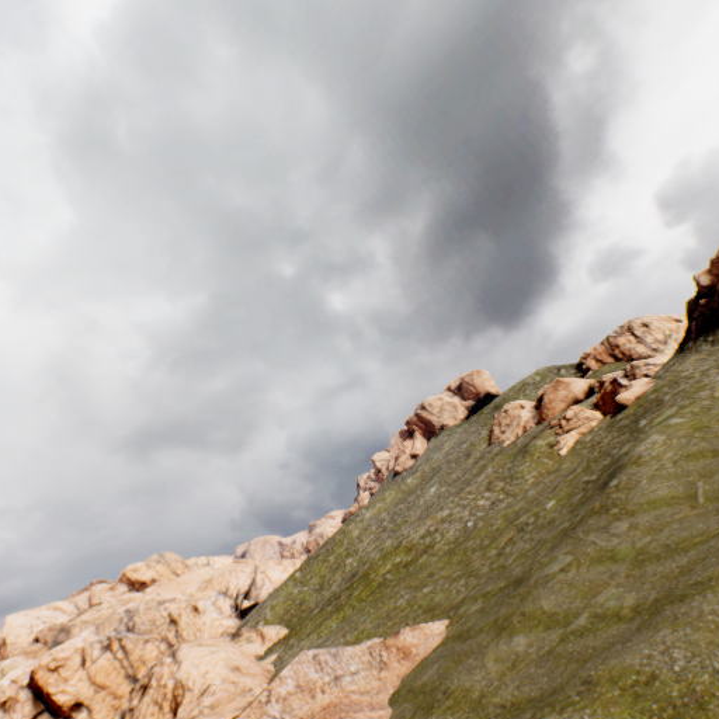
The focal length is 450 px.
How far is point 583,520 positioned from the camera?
17.6m

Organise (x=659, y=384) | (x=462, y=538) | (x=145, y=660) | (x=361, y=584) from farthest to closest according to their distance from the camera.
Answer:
1. (x=145, y=660)
2. (x=361, y=584)
3. (x=462, y=538)
4. (x=659, y=384)

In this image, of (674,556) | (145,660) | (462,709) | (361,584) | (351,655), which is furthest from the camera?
(145,660)

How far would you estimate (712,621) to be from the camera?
6.40 m

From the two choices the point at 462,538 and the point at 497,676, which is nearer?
the point at 497,676

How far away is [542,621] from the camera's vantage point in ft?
39.1

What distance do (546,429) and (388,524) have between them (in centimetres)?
3328

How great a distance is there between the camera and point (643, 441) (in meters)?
21.1

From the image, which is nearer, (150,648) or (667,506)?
(667,506)

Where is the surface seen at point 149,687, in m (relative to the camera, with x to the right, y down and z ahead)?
(-15.29, 23.94, 31.90)

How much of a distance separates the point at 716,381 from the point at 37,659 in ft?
307

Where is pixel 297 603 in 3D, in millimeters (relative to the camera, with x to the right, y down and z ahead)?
(-9712, 37909, 68521)

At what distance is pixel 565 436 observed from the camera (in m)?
52.9

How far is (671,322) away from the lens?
80415mm

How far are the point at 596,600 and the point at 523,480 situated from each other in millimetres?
40795

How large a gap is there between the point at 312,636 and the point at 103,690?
4135cm

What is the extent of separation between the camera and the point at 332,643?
97.4ft

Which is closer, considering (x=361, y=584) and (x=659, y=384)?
(x=659, y=384)

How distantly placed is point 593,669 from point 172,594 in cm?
8369

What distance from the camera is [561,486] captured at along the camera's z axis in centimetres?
3057

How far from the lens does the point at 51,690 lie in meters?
59.1

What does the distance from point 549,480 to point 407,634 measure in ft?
86.9

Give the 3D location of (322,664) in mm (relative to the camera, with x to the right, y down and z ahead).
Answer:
(-1393, 11409, 16424)
